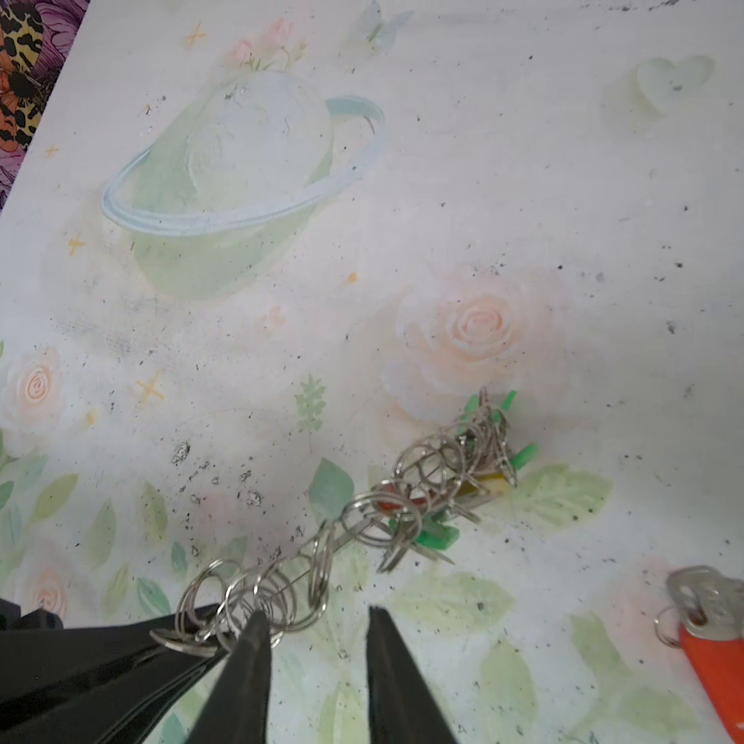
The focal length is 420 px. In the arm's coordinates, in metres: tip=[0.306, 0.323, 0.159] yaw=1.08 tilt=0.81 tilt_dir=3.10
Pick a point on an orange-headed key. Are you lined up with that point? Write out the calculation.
Orange-headed key: pixel (715, 600)
Where the gripper would land if lowered vertically: (424, 557)
Gap right in the image ≈ 0.119 m
Gap up in the image ≈ -0.011 m
Image right, in the arm's axes = (cos(yaw), sin(yaw)) = (cos(1.08), sin(1.08)) = (0.471, 0.882)
Image up, in the arm's axes = (-sin(yaw), cos(yaw)) = (-0.882, 0.471)
Move = gap right × image right + gap up × image up = 0.119 × (0.471, 0.882) + (-0.011) × (-0.882, 0.471) = (0.066, 0.100) m
Goal = tip + move = (0.306, 0.323) + (0.066, 0.100) = (0.372, 0.423) m
Length of the move = √(0.066² + 0.100²) = 0.120 m
Lined up (within 0.02 m)? 0.120 ≥ 0.02, so no
